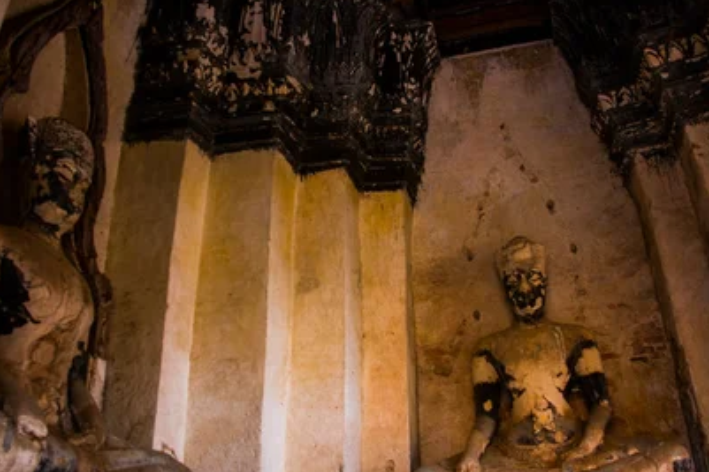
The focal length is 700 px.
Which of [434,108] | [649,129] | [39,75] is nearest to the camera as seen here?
[39,75]

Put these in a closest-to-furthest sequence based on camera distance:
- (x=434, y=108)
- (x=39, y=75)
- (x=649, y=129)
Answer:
(x=39, y=75) → (x=649, y=129) → (x=434, y=108)

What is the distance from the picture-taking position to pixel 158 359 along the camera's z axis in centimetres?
367

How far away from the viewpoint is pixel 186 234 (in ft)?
13.5

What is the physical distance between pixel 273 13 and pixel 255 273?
5.85 feet

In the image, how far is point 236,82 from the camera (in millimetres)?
4602

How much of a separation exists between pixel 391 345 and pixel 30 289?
213 centimetres

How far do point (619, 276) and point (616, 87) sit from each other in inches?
51.7

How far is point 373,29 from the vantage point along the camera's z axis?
197 inches

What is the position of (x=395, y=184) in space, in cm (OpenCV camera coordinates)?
(29, -36, 492)

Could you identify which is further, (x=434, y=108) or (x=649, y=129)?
(x=434, y=108)

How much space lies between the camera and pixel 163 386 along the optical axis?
3.65 m

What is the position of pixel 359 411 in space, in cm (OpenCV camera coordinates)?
(3, 105, 419)

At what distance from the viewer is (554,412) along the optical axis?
13.3ft

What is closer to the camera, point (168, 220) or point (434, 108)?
point (168, 220)

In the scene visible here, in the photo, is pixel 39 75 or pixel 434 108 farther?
pixel 434 108

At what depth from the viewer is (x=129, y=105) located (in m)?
4.41

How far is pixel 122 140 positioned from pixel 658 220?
337 centimetres

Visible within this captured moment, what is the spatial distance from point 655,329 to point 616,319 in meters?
0.25

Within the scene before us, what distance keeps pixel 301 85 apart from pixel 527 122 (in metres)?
1.91

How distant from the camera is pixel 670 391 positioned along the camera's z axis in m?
4.25

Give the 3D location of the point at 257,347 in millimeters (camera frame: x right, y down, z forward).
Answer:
(-525, 606, 3837)

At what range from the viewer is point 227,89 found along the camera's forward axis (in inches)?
180
